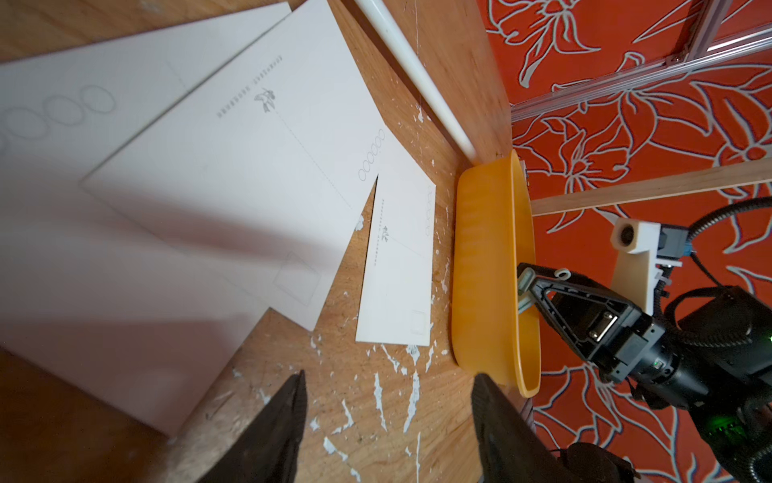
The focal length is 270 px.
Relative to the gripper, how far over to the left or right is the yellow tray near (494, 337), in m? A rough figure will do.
right by 0.09
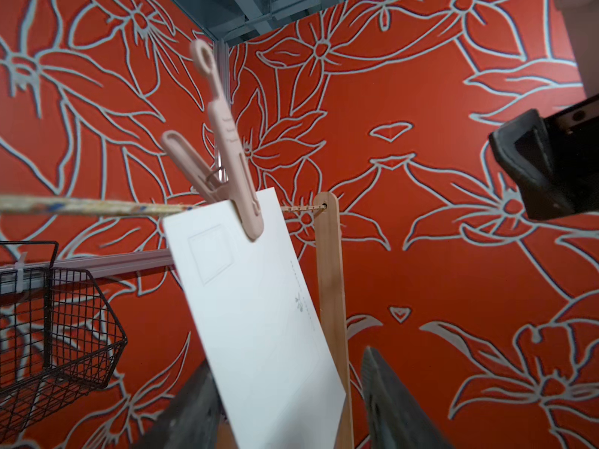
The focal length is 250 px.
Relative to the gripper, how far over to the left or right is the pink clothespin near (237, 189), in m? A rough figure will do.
left by 0.02
